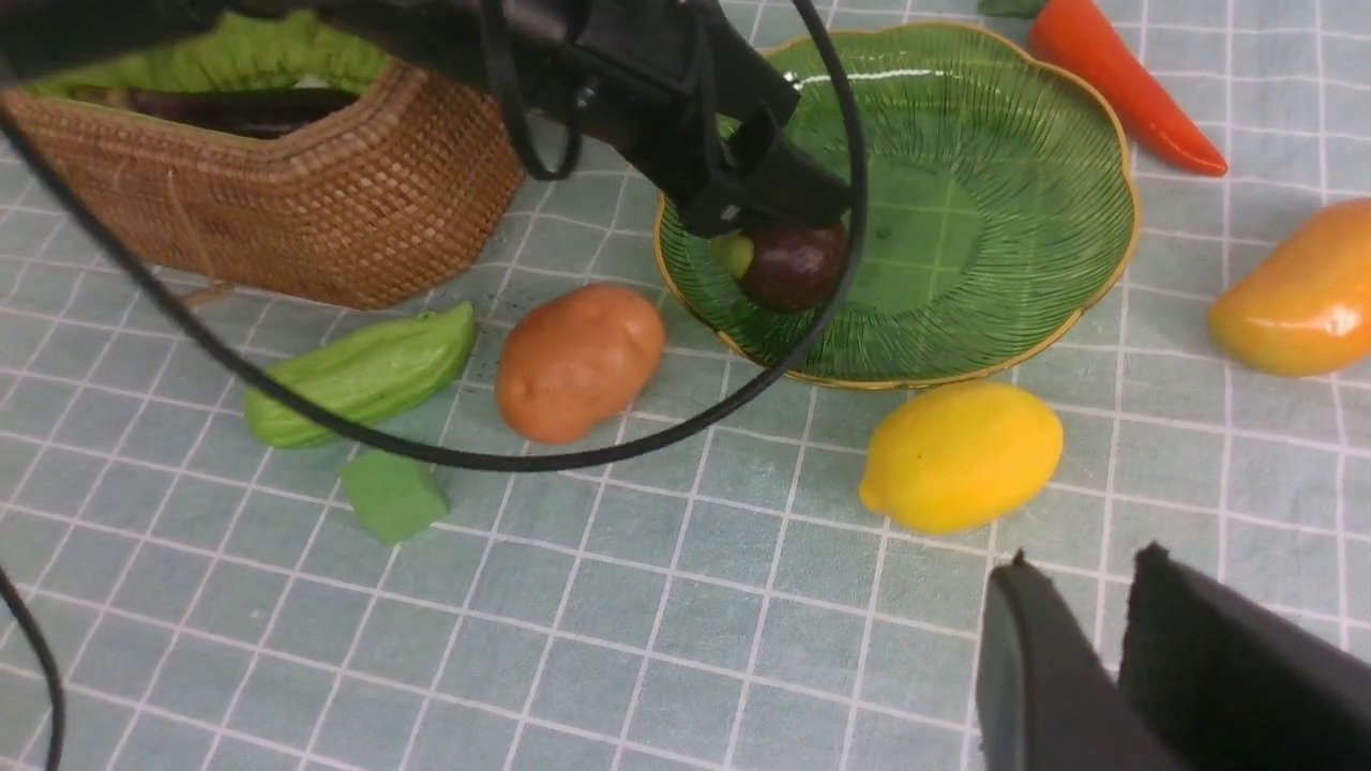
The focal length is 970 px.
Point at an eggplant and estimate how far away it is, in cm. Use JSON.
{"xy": [264, 114], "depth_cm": 58.4}
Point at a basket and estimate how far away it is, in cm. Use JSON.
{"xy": [340, 215], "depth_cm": 49.5}
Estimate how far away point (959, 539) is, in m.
0.45
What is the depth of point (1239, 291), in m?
0.46
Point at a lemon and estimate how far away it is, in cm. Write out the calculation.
Location: (964, 453)
Edge pixels: (862, 502), (1053, 411)
Span in the image = sqrt((1053 - 862)^2 + (502 - 411)^2) = 212 px
Real span: about 9.1 cm
Distance = focal length * real span / span in the image = 970 * 9.1 / 212 = 41.6 cm
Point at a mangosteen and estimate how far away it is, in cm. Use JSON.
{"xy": [783, 260], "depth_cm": 48.4}
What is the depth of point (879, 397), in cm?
49.4
